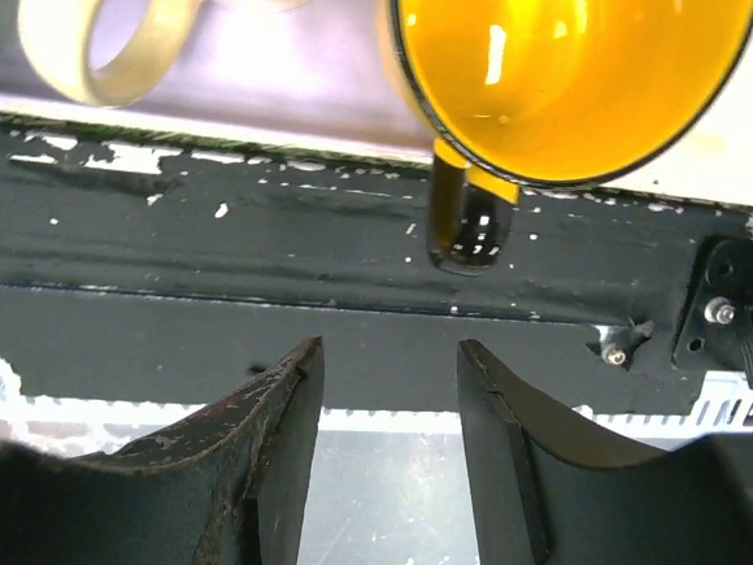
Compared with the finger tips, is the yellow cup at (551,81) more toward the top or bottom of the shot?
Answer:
top
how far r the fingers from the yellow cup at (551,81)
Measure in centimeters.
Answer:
11.6
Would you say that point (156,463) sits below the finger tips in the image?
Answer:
yes
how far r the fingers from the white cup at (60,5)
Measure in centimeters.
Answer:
11.3
